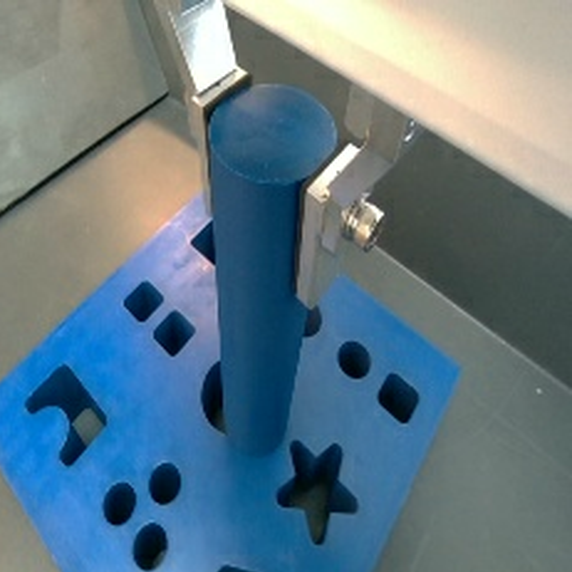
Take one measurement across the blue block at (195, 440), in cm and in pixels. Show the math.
Physical span: about 24.0 cm
Edges: (33, 351), (383, 543)
Span in pixels = sqrt((383 - 33)^2 + (543 - 351)^2) = 399 px
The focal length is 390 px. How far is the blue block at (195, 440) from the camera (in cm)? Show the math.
Depth = focal length * physical span / span in pixels = 390 * 24.0 / 399 = 23.5 cm
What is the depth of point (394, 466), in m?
0.23
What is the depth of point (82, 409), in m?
0.30
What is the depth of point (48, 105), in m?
0.42
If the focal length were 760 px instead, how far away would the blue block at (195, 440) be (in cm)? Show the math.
Depth = focal length * physical span / span in pixels = 760 * 24.0 / 399 = 45.7 cm
